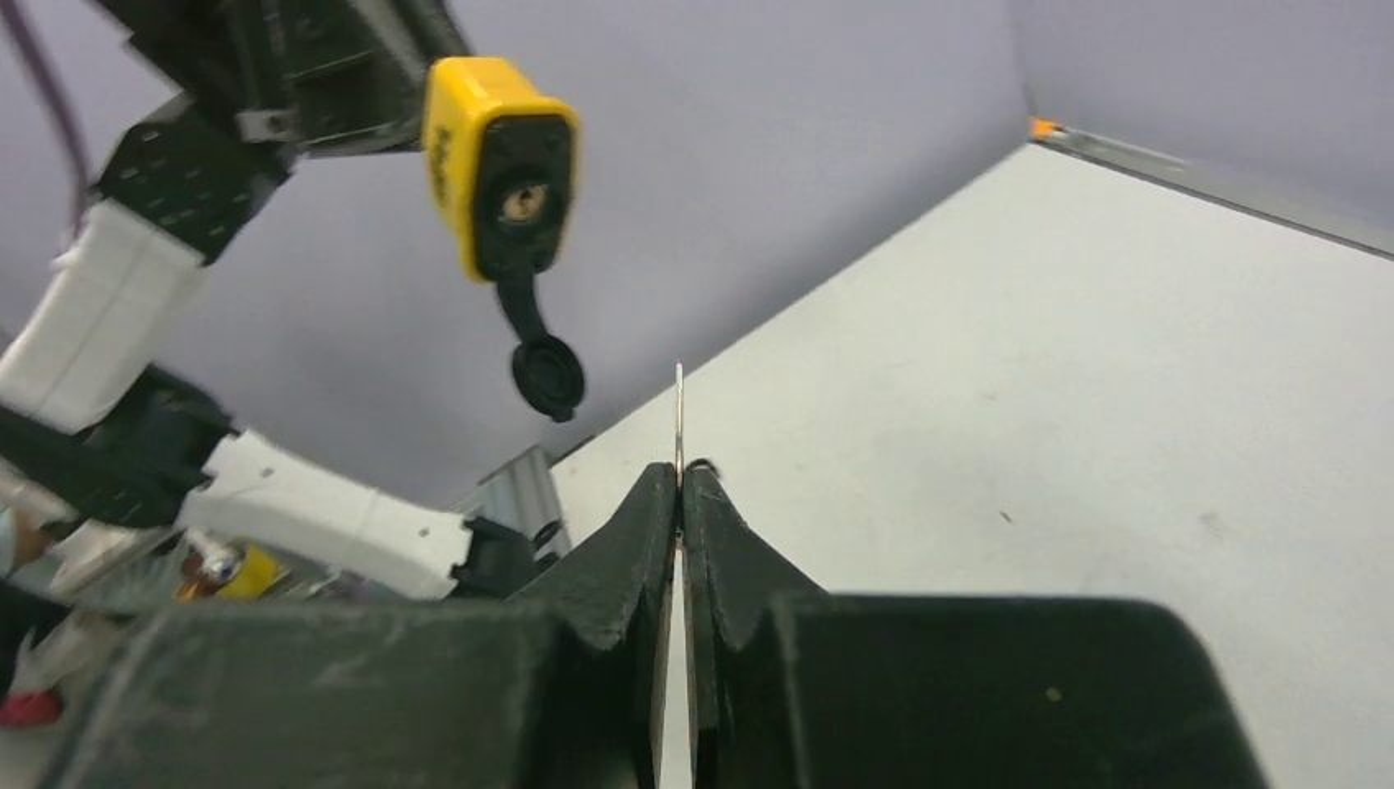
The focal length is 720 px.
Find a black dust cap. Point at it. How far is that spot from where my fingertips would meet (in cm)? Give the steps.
Where the fingertips would meet: pixel (677, 481), depth ≈ 14.9 cm
Black dust cap: pixel (546, 375), depth ≈ 18.8 cm
Forward = object depth − fingertip depth = 18.8 − 14.9 = 3.9 cm
Right of the fingertips ≈ -3.5 cm
Down from the fingertips ≈ -2.3 cm
Distance = √(forward² + right² + down²) = √(3.9² + (-3.5)² + (-2.3)²) = 5.7 cm
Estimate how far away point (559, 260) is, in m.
0.787
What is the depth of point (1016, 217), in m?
0.780
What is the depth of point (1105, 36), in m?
0.717
